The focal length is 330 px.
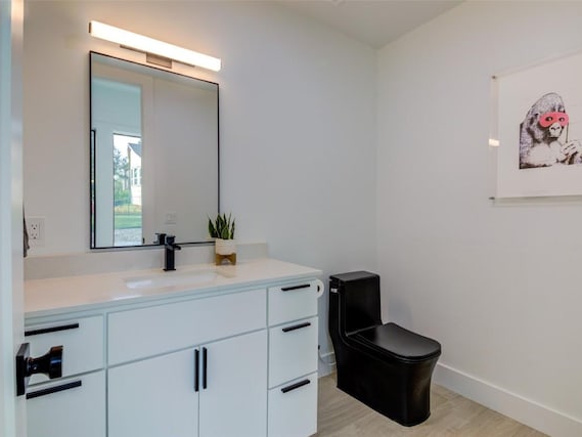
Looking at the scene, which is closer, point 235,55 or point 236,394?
point 236,394

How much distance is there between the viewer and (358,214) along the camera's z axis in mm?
2624

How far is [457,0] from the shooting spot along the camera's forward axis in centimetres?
211

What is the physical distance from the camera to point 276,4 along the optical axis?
216 cm

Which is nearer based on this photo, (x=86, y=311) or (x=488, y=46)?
(x=86, y=311)

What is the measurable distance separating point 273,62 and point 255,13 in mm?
301

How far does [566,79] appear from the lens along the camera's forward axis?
168cm

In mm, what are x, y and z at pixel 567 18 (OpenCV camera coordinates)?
(1444, -1042, 1680)

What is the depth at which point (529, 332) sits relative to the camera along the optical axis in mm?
1846

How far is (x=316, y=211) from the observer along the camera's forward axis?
2.38 metres

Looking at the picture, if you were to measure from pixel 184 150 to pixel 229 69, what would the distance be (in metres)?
0.58

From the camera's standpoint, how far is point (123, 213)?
1.68 meters

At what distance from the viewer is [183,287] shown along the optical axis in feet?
4.39

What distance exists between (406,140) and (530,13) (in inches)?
39.4

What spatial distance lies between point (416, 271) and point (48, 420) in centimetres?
222

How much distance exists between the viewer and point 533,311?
72.1 inches

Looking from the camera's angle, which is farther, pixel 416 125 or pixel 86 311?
pixel 416 125

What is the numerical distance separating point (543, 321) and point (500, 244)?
18.6 inches

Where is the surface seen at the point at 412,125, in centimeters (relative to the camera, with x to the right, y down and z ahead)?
(93, -71, 247)

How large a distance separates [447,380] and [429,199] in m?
1.26

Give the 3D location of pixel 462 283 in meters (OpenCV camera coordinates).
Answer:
(1.15, 0.44, 2.17)

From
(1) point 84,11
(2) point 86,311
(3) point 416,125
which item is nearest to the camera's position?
(2) point 86,311

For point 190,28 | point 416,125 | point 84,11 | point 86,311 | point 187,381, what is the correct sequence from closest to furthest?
point 86,311, point 187,381, point 84,11, point 190,28, point 416,125
